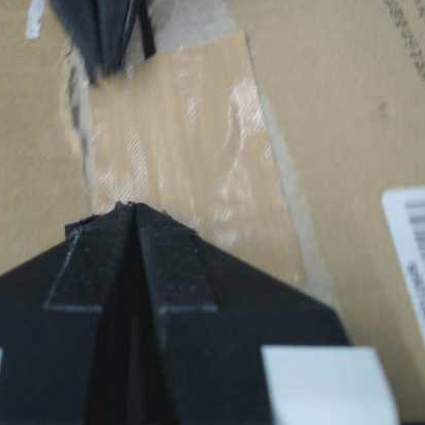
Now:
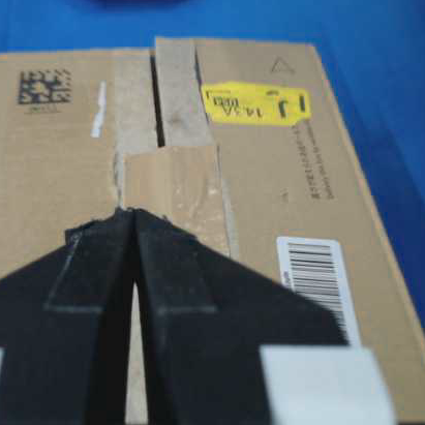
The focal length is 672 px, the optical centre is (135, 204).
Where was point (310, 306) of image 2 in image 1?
on the gripper
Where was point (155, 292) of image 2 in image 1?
on the gripper
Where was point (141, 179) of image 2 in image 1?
[119, 117]
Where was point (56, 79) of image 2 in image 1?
out of view
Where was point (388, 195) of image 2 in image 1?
out of view
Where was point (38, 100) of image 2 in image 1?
out of view
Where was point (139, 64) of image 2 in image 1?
out of view
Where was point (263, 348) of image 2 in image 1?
on the gripper
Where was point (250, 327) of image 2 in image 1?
on the gripper
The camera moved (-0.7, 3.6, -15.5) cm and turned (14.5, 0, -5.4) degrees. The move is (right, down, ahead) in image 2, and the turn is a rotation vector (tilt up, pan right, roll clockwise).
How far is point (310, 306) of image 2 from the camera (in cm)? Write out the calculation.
Match in image 1: it moves with the camera, so can't triangulate
Estimated depth ≈ 9.9 cm
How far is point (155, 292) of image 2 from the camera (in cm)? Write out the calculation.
Match in image 1: it moves with the camera, so can't triangulate
Estimated depth ≈ 10.5 cm
